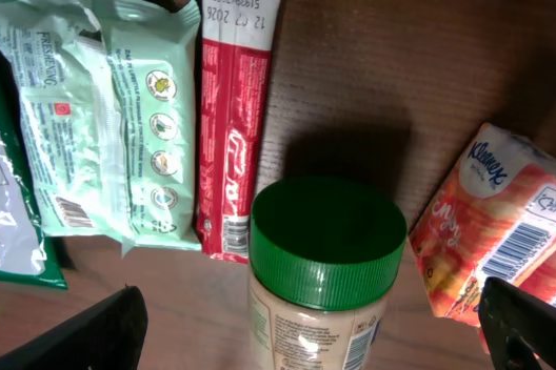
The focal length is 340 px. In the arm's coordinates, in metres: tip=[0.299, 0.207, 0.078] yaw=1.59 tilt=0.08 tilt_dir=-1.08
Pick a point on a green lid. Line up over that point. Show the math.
Green lid: pixel (328, 237)
Spot straight below the gripper: (312, 243)
Gap right in the picture: about 0.005 m
Gap up in the picture: about -0.001 m
Picture right, in the arm's axes = (cos(yaw), sin(yaw)) = (cos(1.59), sin(1.59)) = (-0.019, 1.000)
Picture up, in the arm's axes = (-sin(yaw), cos(yaw)) = (-1.000, -0.019)
Move = gap right * picture right + gap up * picture up = 0.005 * (-0.019, 1.000) + (-0.001) * (-1.000, -0.019) = (0.001, 0.005) m
Target = tip + move = (0.299, 0.207) + (0.001, 0.005) = (0.300, 0.212) m
Length of the move = sqrt(0.001^2 + 0.005^2) = 0.005 m
Lined up before moving (within 0.02 m)? 0.005 < 0.02, so yes
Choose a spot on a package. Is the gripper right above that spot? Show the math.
Package: pixel (513, 203)
Spot straight below the gripper: (312, 243)
Gap right in the picture: about 0.070 m
Gap up in the picture: about 0.015 m
Picture right, in the arm's axes = (cos(yaw), sin(yaw)) = (cos(1.59), sin(1.59)) = (-0.019, 1.000)
Picture up, in the arm's axes = (-sin(yaw), cos(yaw)) = (-1.000, -0.019)
Move = gap right * picture right + gap up * picture up = 0.070 * (-0.019, 1.000) + 0.015 * (-1.000, -0.019) = (-0.016, 0.070) m
Target = tip + move = (0.299, 0.207) + (-0.016, 0.070) = (0.283, 0.277) m
Length of the move = sqrt((-0.016)^2 + 0.070^2) = 0.072 m
Lined up (within 0.02 m)? 0.072 >= 0.02, so no
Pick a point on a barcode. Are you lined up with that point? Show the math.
Barcode: pixel (530, 237)
Spot straight below the gripper: (312, 243)
Gap right in the picture: about 0.078 m
Gap up in the picture: about 0.004 m
Picture right, in the arm's axes = (cos(yaw), sin(yaw)) = (cos(1.59), sin(1.59)) = (-0.019, 1.000)
Picture up, in the arm's axes = (-sin(yaw), cos(yaw)) = (-1.000, -0.019)
Move = gap right * picture right + gap up * picture up = 0.078 * (-0.019, 1.000) + 0.004 * (-1.000, -0.019) = (-0.005, 0.078) m
Target = tip + move = (0.299, 0.207) + (-0.005, 0.078) = (0.294, 0.285) m
Length of the move = sqrt((-0.005)^2 + 0.078^2) = 0.078 m
Lined up (within 0.02 m)? 0.078 >= 0.02, so no
